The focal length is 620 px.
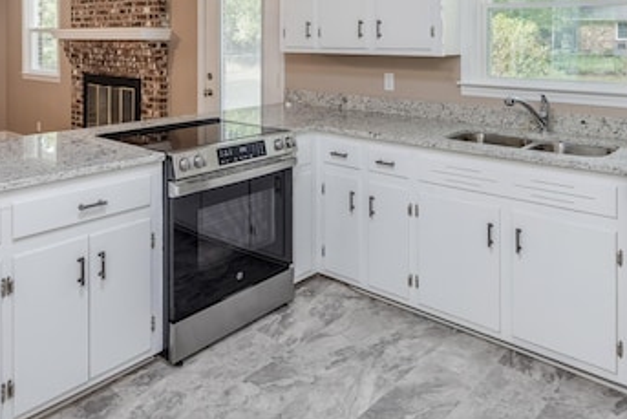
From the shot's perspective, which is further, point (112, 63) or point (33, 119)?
point (33, 119)

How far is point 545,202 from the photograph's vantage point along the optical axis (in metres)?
2.64

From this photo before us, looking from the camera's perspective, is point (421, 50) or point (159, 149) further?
point (421, 50)

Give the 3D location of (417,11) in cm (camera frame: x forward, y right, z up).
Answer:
(341, 60, 113)

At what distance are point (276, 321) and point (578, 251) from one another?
1.53 meters

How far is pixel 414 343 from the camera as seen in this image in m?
3.04

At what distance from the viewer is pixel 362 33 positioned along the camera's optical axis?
145 inches

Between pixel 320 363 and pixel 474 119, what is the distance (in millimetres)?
1651

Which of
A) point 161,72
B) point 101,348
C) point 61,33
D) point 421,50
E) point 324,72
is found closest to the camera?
point 101,348

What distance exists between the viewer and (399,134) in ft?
10.5

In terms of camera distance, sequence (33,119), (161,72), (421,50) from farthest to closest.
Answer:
(33,119)
(161,72)
(421,50)

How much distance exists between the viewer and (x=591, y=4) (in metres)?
3.06

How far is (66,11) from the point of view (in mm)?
7107

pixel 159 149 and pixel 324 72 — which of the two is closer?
pixel 159 149

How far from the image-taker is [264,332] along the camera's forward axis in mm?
3170

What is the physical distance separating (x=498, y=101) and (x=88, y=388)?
8.21ft

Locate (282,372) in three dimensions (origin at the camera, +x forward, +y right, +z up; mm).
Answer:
(2803, -131, -700)

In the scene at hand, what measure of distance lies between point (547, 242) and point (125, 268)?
5.89 feet

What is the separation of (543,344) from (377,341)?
2.51 feet

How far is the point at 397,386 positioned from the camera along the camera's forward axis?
2679mm

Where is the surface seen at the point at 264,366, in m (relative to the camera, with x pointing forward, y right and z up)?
(2.85, -0.21, -0.69)

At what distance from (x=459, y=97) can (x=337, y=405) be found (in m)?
1.95

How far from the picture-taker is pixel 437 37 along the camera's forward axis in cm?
337
